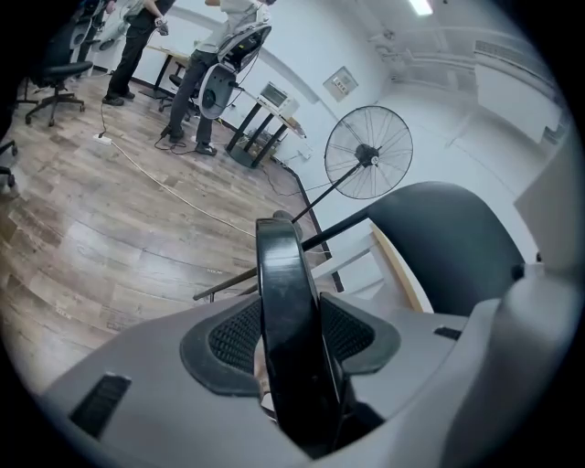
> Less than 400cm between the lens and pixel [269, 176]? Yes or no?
yes
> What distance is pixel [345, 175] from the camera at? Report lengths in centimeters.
Approximately 109.4cm.
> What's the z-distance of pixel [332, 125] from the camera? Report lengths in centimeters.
About 231.2cm from the camera.
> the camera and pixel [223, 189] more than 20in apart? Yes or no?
yes
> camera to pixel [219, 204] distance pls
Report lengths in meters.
It's 1.015m away.
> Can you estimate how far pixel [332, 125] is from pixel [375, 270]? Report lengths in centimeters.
Estimated: 271.5cm.
